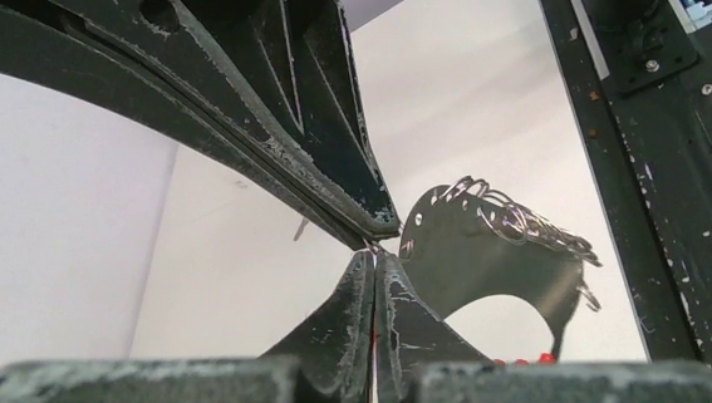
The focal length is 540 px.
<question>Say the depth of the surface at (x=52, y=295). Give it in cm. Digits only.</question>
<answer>77.5</answer>
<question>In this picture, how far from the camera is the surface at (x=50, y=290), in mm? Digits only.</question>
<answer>774</answer>
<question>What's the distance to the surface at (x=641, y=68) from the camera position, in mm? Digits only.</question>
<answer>476</answer>
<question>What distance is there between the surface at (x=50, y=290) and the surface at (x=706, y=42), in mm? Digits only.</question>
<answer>843</answer>
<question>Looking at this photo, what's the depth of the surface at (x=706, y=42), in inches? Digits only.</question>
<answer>17.8</answer>
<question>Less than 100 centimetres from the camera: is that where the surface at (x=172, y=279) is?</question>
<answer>yes</answer>
